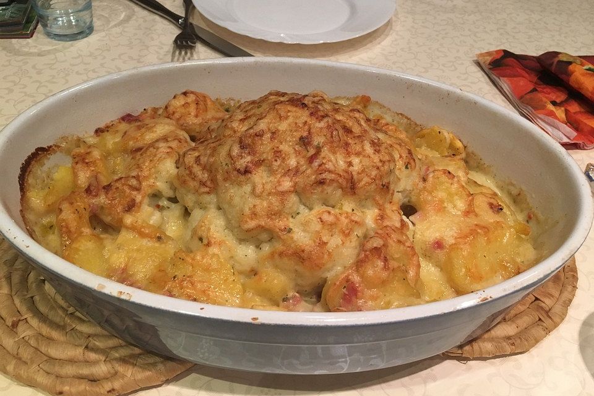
Q: How far away from the viewer does the round wicker trivet located at (525, 319) sit (cm)?
A: 39.8
Q: What's the camera depth reading for the surface at (526, 132) (cm)?
A: 44.1
Q: Tell me the distance from the viewpoint to the surface at (526, 138). Give it in cm.
A: 44.3
Q: What's the camera depth reading for the surface at (531, 328) (cm)?
A: 39.5
Q: Work out how far the surface at (570, 275) is from the camera's viewpoint. Give it in cm.
A: 42.5
Q: How far would I have to move to get from the surface at (526, 132) to the round wicker trivet located at (525, 319) in a straight line (cm)?
A: 12.2
Q: Please give distance of the surface at (531, 328) from the surface at (526, 138). Give it in cm.
A: 12.4
